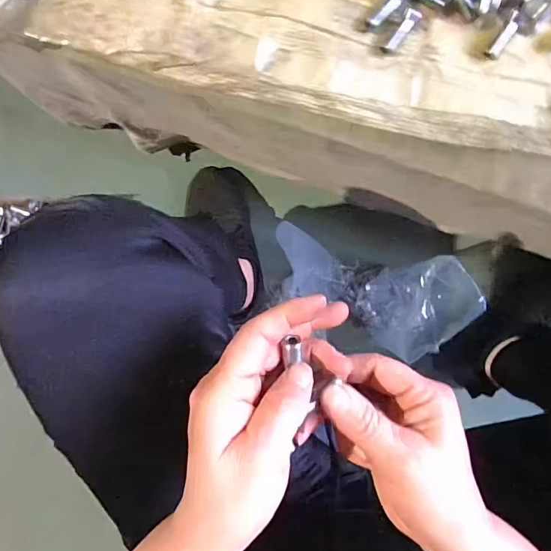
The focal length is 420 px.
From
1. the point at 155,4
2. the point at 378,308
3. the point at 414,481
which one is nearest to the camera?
the point at 414,481

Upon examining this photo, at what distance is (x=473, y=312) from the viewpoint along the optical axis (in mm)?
512

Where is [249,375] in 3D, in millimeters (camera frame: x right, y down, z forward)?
(-13, 50, 210)

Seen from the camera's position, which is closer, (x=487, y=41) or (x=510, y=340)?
(x=487, y=41)

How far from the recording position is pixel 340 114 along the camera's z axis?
34.3 centimetres

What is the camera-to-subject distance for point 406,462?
0.677 feet

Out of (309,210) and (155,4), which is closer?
(155,4)

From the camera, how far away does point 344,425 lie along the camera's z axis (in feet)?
0.71

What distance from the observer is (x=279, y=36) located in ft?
1.09

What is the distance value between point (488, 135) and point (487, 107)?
0.02 metres

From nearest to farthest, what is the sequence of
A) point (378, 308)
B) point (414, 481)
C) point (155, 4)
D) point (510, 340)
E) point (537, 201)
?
1. point (414, 481)
2. point (155, 4)
3. point (537, 201)
4. point (510, 340)
5. point (378, 308)

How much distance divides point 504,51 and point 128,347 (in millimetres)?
370

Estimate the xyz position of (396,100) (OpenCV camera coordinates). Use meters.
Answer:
(0.097, -0.140, 0.338)

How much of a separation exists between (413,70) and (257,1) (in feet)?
0.45

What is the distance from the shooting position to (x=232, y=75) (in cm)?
33.7

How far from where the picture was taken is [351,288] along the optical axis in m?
0.65

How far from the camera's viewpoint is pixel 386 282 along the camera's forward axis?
62.2 cm

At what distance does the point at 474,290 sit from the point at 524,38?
0.27m

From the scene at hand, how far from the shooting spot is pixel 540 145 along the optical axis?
33.1cm

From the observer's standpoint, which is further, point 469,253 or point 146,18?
point 469,253

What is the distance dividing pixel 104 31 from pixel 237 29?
10.2cm

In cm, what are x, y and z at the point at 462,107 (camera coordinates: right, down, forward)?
(15.0, -13.5, 34.0)

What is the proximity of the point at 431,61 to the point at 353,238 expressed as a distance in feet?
1.08
